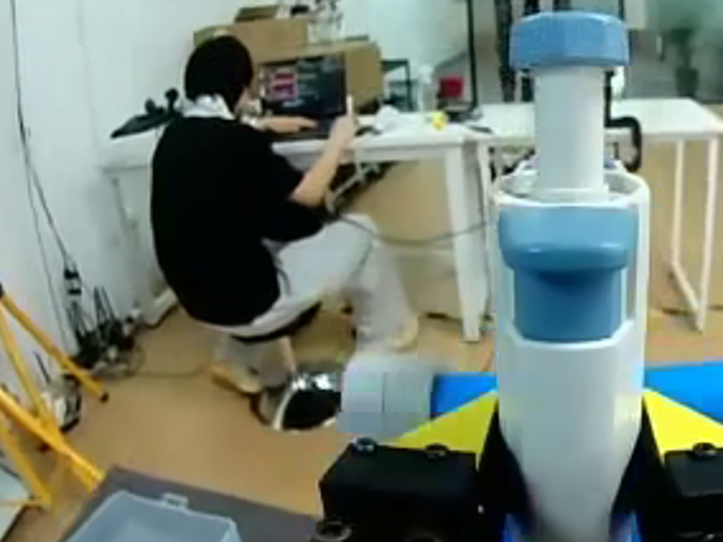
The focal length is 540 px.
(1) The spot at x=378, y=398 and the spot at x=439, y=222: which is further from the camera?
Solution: the spot at x=439, y=222
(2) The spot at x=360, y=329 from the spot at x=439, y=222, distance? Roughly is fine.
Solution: 1.2 meters
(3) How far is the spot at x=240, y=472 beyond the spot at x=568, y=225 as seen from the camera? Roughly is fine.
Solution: 1.5 meters
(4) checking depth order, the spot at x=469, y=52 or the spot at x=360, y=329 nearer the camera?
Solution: the spot at x=360, y=329
